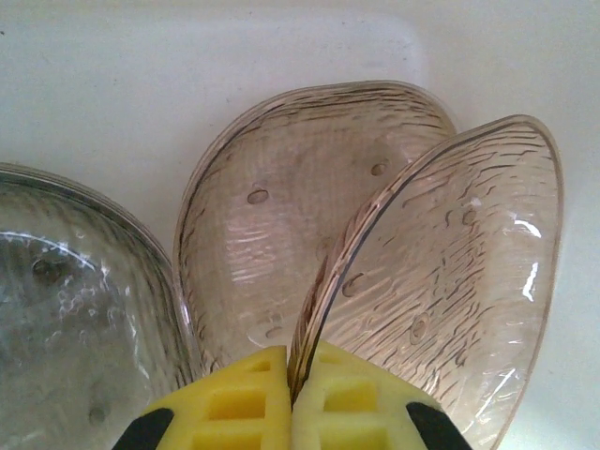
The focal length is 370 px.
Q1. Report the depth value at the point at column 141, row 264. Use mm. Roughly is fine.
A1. About 127 mm.

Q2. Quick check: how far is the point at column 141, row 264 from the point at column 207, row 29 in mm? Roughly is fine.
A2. About 90 mm.

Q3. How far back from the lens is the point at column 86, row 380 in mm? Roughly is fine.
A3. About 144 mm.

